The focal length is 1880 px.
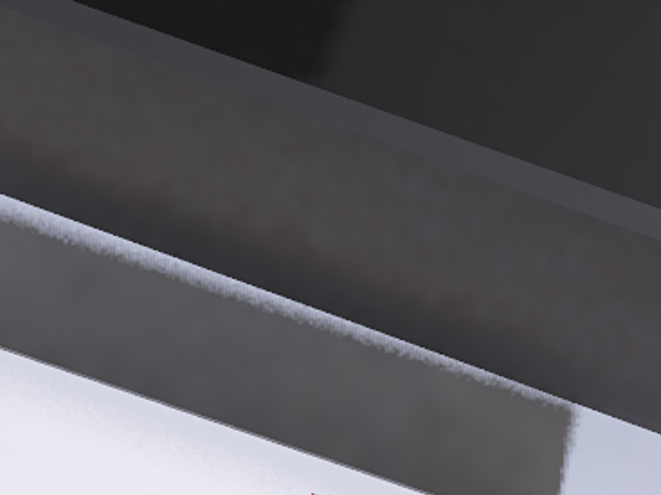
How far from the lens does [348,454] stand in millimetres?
551

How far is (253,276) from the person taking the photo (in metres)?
0.55

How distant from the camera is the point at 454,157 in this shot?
34.1cm

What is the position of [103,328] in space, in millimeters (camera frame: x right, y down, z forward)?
(-67, 24, 565)

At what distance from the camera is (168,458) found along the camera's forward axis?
48.6 centimetres

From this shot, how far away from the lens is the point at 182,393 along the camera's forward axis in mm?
559

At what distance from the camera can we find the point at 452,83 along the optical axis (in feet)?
1.87

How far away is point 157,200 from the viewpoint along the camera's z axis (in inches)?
19.19

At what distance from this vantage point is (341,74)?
57.4cm

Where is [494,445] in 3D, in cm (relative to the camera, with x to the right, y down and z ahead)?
(4.8, 5.8, 54.9)

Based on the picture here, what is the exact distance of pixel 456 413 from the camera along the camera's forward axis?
0.55m
